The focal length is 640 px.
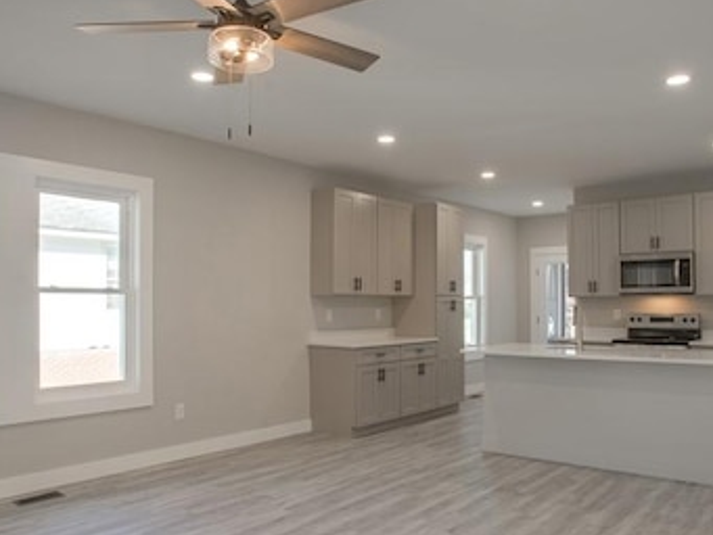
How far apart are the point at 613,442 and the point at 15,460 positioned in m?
4.25

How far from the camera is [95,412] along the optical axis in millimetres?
4803

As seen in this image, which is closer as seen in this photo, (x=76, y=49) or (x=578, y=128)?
(x=76, y=49)

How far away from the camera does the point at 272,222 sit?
20.4 ft

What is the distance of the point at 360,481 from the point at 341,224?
2.79m

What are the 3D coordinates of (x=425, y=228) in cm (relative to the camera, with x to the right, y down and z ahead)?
(81, -44, 748)

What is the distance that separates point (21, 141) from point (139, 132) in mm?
898

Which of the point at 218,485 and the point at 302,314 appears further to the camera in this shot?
the point at 302,314

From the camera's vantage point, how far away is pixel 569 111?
15.5 feet

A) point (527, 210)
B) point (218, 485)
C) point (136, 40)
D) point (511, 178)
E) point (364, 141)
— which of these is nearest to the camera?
point (136, 40)

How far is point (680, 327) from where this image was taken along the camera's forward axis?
6.67 meters

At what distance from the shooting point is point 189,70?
403cm

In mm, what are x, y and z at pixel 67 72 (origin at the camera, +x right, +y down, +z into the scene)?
(-1749, -1180, 4076)

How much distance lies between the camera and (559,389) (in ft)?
16.4

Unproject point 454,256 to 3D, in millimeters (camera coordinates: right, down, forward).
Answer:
(1188, -124, 7670)

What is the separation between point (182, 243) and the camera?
5.45 m

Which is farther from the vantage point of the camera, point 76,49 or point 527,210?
point 527,210

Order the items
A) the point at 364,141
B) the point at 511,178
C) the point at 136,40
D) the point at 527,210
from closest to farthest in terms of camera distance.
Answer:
the point at 136,40
the point at 364,141
the point at 511,178
the point at 527,210

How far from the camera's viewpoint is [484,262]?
9280 millimetres

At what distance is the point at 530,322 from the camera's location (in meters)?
9.78

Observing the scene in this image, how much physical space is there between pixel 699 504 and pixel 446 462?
1866 mm

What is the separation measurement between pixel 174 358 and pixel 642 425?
12.1ft

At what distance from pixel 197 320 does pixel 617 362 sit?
3409mm
